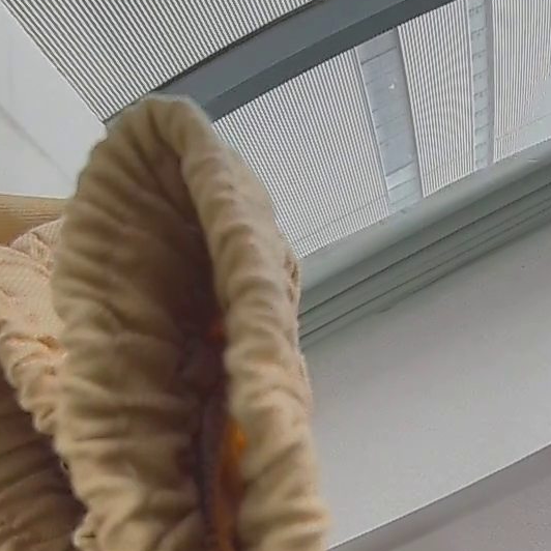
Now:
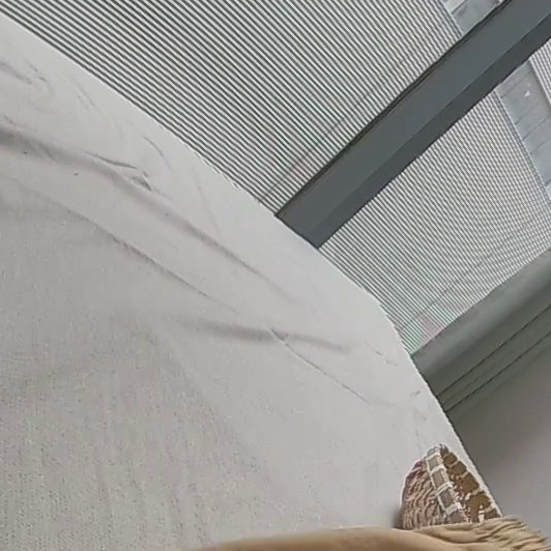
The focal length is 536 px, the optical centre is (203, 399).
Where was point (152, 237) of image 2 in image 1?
out of view
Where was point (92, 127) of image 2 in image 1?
out of view
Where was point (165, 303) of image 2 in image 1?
out of view
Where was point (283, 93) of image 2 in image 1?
out of view
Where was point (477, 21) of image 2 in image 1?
out of view
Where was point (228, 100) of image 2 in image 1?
out of view
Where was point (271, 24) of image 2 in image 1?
out of view
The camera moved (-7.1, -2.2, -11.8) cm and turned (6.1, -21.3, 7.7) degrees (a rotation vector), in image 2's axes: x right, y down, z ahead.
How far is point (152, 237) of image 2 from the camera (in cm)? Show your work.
Same point in image 1: out of view, so can't triangulate
Depth by eye: about 59.6 cm
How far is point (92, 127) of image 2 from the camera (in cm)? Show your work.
Same point in image 1: out of view, so can't triangulate
Depth by eye: about 71.5 cm
